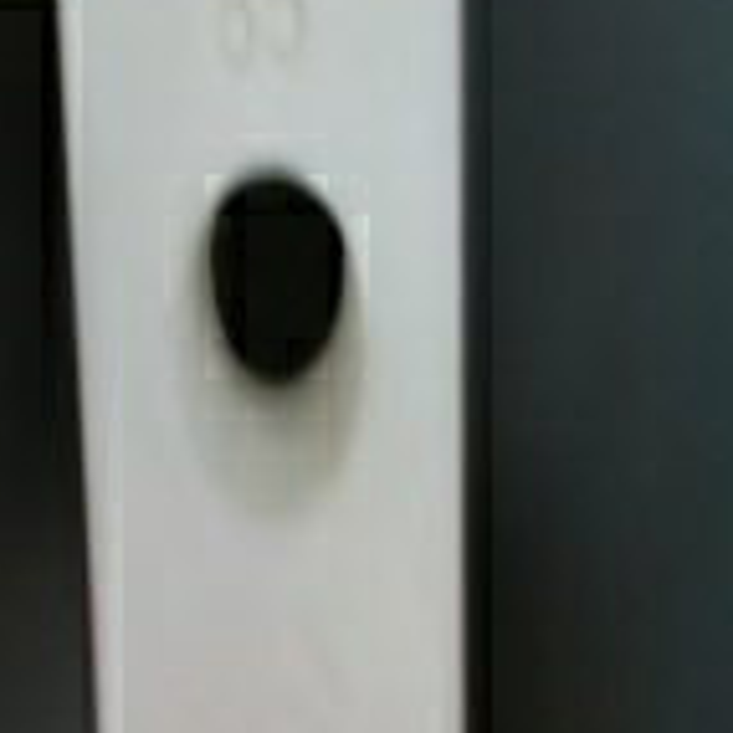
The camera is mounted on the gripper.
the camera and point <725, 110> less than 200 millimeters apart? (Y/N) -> Y
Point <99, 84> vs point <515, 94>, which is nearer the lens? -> point <99, 84>
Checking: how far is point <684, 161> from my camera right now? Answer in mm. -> 103 millimeters
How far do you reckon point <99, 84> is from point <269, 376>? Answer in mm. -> 34 millimeters
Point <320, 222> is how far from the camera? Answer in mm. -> 98 millimeters
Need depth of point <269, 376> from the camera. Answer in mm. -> 99 millimeters
